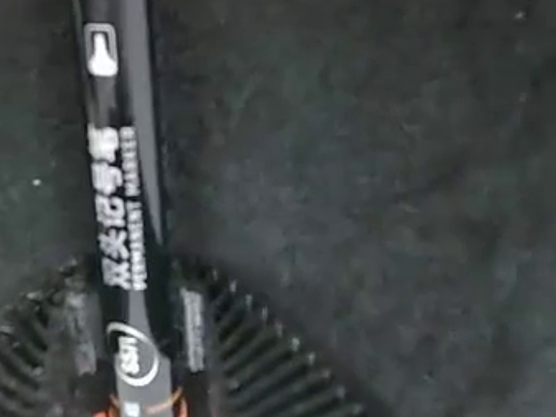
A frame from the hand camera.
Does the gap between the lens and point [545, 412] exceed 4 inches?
Yes
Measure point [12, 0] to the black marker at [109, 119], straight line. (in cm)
2.3 centimeters
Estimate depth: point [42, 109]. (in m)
0.106 meters
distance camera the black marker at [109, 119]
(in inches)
3.7 inches
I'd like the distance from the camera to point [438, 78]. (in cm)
11.2 centimeters
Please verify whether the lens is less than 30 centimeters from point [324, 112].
Yes
